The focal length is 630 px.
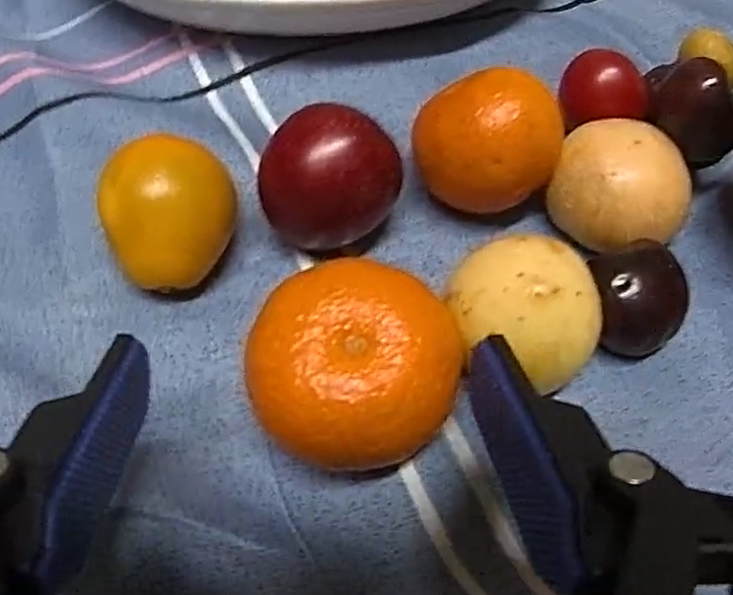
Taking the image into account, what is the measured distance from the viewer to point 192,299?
0.536ft

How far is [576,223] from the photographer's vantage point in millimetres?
168

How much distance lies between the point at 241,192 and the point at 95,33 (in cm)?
11.5

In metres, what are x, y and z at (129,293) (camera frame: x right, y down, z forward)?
(-0.064, 0.000, 0.162)

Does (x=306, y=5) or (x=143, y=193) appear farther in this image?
(x=306, y=5)

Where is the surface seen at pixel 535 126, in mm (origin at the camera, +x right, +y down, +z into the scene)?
(46, -44, 158)

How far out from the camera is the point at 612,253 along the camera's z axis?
0.152 m

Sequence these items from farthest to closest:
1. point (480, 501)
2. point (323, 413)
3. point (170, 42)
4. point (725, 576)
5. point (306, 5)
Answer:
point (170, 42)
point (306, 5)
point (480, 501)
point (323, 413)
point (725, 576)

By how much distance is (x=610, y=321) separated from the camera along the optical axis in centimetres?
14.7

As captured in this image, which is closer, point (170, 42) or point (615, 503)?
point (615, 503)

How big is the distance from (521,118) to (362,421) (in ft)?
0.296

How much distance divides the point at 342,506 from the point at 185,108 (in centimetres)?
14.2

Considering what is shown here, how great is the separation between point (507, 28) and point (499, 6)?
1.8 centimetres

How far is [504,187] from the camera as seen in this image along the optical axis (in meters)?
0.162

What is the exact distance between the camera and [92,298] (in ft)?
0.524

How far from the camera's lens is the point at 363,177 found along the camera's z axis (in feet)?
0.504

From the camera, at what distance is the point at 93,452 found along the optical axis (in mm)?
87

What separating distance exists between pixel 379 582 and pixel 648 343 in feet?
0.283

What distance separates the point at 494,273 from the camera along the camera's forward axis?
0.134m

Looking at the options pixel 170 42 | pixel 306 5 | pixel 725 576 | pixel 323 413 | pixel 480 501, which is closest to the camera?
pixel 725 576

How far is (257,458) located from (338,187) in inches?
2.71

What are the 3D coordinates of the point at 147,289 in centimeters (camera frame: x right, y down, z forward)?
(-5.9, -0.1, 16.3)

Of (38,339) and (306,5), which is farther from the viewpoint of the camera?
(306,5)
